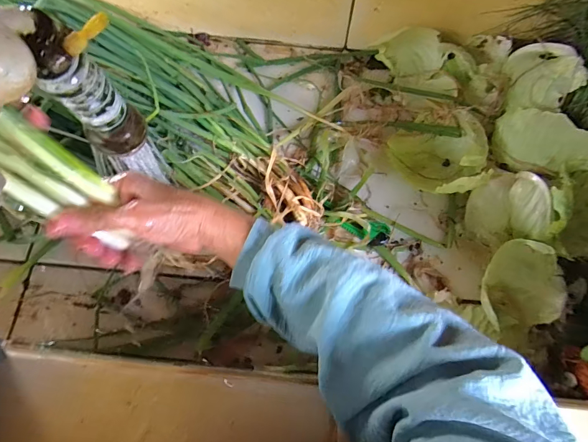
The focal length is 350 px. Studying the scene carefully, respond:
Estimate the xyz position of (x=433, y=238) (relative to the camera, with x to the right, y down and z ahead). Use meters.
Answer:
(0.191, 0.024, 0.476)

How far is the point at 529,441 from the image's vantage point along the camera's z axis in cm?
16.8

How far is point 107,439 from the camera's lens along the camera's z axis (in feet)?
0.885

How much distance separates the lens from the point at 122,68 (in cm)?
52.1

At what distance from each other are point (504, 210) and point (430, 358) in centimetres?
29.0

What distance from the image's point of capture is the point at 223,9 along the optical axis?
537 mm

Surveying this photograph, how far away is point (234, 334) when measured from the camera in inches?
17.54

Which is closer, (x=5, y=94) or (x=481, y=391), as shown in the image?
(x=5, y=94)

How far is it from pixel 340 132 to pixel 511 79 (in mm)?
240

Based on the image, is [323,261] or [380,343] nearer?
[380,343]

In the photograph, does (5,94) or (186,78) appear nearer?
(5,94)

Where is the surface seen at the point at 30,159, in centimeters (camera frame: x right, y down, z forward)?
(-18.1, -4.3, 24.7)

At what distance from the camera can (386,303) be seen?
0.246 meters

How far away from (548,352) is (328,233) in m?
0.311

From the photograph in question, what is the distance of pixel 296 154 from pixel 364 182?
10.8 centimetres

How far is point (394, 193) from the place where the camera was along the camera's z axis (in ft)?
1.659

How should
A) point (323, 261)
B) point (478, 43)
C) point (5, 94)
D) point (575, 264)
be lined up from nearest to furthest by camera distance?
point (5, 94) < point (323, 261) < point (575, 264) < point (478, 43)

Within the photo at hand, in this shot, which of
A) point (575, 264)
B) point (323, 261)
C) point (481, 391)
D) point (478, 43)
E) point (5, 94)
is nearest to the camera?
point (5, 94)

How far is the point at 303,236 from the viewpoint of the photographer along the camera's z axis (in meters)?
0.289

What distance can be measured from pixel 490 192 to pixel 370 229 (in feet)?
0.524

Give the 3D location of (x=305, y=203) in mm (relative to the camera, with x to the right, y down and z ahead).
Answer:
(15, -23, 452)

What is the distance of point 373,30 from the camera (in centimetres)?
54.8

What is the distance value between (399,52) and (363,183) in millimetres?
240
